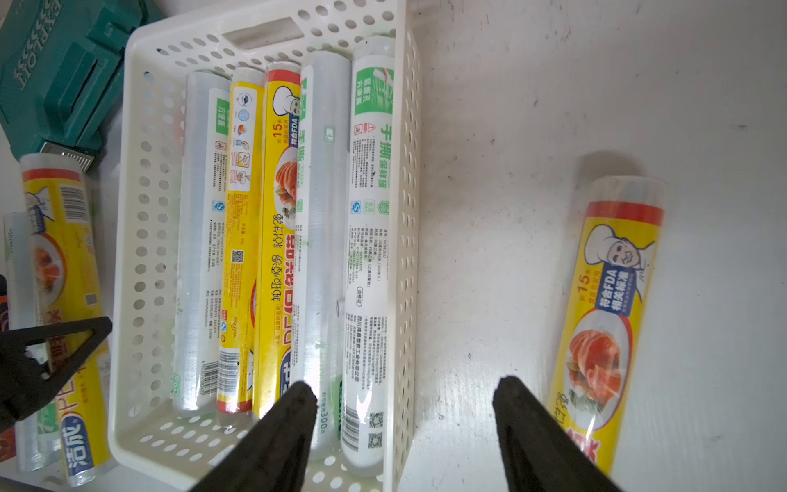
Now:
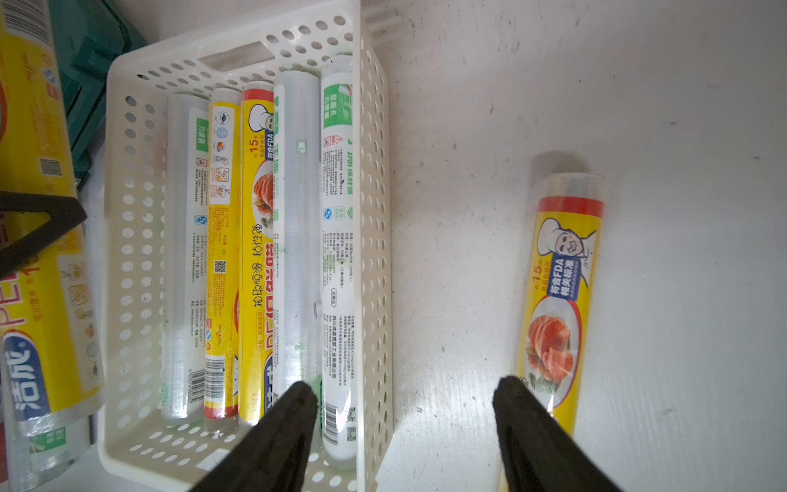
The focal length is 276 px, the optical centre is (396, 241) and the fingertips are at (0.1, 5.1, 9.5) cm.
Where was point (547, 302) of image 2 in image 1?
[594, 315]
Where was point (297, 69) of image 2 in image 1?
[327, 49]
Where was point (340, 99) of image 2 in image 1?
[374, 83]
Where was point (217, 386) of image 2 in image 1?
[230, 380]
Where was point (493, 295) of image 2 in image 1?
[528, 303]
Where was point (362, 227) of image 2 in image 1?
[399, 224]
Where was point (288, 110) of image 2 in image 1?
[317, 94]
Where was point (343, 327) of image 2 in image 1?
[368, 329]
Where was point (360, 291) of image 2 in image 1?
[394, 292]
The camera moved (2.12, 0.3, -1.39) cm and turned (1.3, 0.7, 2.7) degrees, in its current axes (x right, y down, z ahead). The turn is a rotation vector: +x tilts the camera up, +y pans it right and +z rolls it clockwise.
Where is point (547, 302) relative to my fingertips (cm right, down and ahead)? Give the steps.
Match in image 1: (594, 315)
Lens distortion: small
Without the rotation = (594, 315) rotated by (-1.3, -0.7, -2.7) degrees = (593, 312)
Disparity in x = 593 − 547 = 46 px
Pixels from centre = 593 − 396 = 197 px
Depth = (focal length × move right − pixels from centre × move ahead) / disparity = (276 × 2.12 − 197 × (-1.39)) / 46 = (585.12 − (-273.83)) / 46 = 858.95 / 46 = 18.7 cm
Right of the camera ≈ 10.2 cm
Down from the camera ≈ 3.8 cm
From the fingertips = (right, down, depth) − fingertips = (10.2, 3.8, 18.7) − (0.1, 5.1, 9.5) = (10.1, -1.3, 9.2) cm
Is that point where the fingertips would close? no
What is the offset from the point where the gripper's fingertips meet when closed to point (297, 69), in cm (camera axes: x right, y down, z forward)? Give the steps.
Match in image 1: (327, 49)
Lens distortion: small
Without the rotation = (327, 49) rotated by (-1.3, -0.7, -2.7) degrees = (316, 61)
Disparity in x = 316 − 297 = 19 px
Pixels from centre = 316 − 396 = -80 px
Depth = (focal length × move right − pixels from centre × move ahead) / disparity = (276 × 2.12 − (-80) × (-1.39)) / 19 = (585.12 − 111.2) / 19 = 473.92 / 19 = 24.9 cm
Right of the camera ≈ -9.0 cm
Down from the camera ≈ -14.6 cm
From the fingertips = (right, down, depth) − fingertips = (-9.0, -14.6, 24.9) − (0.1, 5.1, 9.5) = (-9.1, -19.7, 15.4) cm
Is that point where the fingertips would close? no
